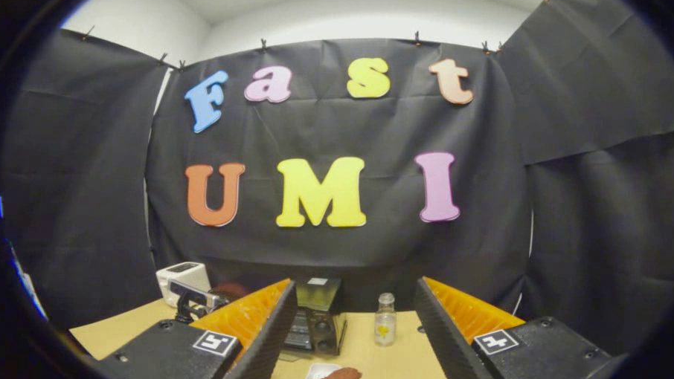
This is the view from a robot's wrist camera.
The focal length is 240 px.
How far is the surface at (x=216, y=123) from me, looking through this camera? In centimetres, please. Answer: 100.5 cm
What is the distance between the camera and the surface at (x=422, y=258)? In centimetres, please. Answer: 84.8 cm
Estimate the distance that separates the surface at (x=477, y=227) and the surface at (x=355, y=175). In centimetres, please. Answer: 55.2 cm
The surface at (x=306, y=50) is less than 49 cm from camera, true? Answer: no
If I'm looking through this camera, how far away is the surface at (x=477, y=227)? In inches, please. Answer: 32.5 in
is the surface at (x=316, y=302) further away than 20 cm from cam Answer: yes
